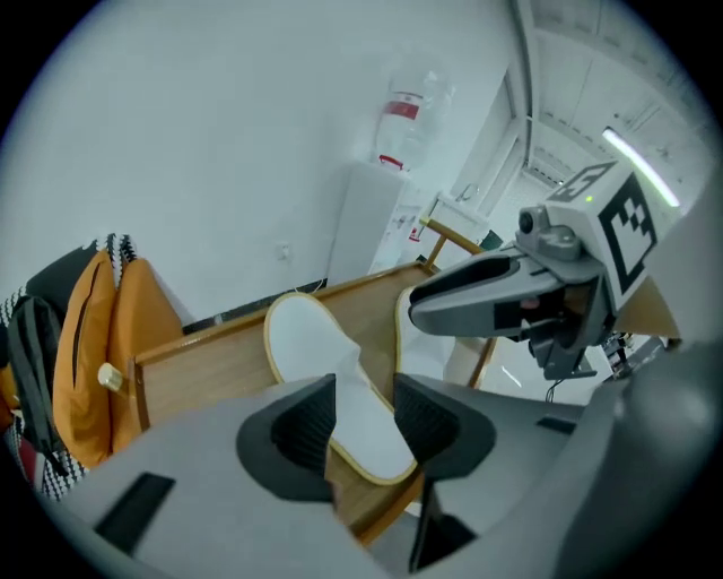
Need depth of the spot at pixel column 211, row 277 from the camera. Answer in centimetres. 61 centimetres.
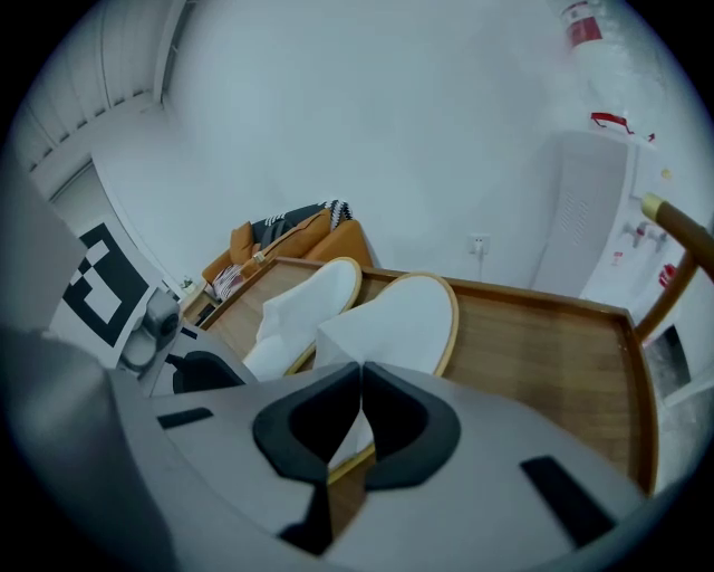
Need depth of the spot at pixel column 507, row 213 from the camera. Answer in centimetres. 47 centimetres.
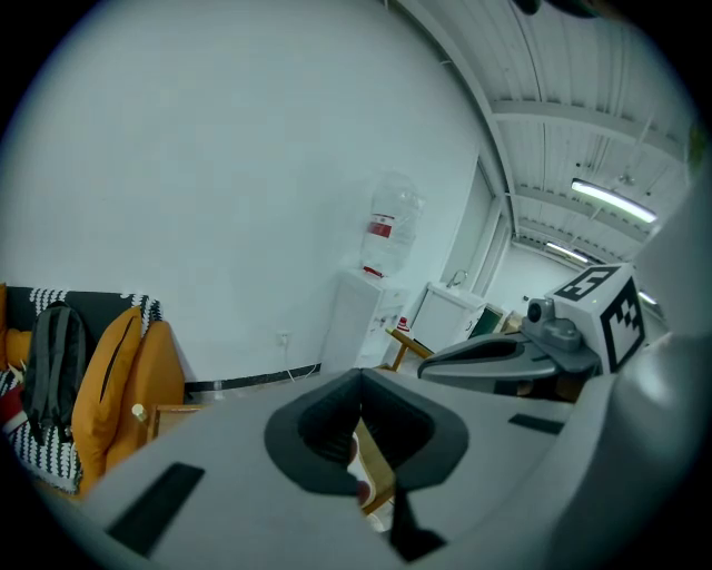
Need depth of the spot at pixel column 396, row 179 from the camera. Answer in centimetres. 76 centimetres.
